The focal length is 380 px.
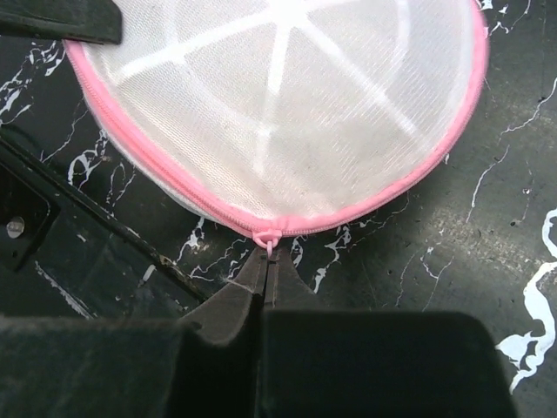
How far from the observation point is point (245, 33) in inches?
5.36

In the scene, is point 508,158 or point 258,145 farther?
point 508,158

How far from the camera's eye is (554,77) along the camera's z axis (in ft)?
0.737

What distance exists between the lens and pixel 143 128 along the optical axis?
0.139m

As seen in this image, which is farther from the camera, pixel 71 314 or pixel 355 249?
pixel 71 314

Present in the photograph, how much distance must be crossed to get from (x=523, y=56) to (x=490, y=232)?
0.377 feet

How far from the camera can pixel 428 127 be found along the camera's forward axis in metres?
0.140

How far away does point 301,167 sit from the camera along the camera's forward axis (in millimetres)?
139

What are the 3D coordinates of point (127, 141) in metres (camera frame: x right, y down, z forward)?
(-0.054, -0.024, 0.137)

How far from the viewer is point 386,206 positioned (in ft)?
0.800

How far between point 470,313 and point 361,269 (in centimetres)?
6.8

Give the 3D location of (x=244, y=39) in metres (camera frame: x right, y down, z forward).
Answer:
(-0.012, -0.061, 0.136)

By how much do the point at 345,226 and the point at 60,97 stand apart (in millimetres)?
299

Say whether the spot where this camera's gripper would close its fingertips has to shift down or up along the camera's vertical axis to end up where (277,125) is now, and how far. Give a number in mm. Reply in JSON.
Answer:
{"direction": "up", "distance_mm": 49}

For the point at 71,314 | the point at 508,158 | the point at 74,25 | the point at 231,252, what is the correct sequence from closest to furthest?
1. the point at 74,25
2. the point at 508,158
3. the point at 231,252
4. the point at 71,314

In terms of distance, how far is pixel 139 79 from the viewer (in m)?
0.141

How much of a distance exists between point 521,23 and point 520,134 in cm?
7.6

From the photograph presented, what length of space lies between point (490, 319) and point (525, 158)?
98 millimetres

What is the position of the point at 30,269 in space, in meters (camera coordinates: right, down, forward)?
(-0.216, 0.053, 0.332)

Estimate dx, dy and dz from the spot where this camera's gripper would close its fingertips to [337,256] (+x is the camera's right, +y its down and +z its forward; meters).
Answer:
(0.042, 0.012, 0.098)

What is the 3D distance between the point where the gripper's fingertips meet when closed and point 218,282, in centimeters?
13.3

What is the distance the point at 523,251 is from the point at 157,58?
21.5 centimetres

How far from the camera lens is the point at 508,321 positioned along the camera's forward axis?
20.8cm

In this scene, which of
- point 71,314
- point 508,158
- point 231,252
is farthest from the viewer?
point 71,314

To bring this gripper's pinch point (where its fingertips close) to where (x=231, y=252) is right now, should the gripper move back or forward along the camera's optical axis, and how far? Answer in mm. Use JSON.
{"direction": "forward", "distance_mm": 123}

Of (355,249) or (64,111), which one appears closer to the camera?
(355,249)

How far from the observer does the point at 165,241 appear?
29.3 cm
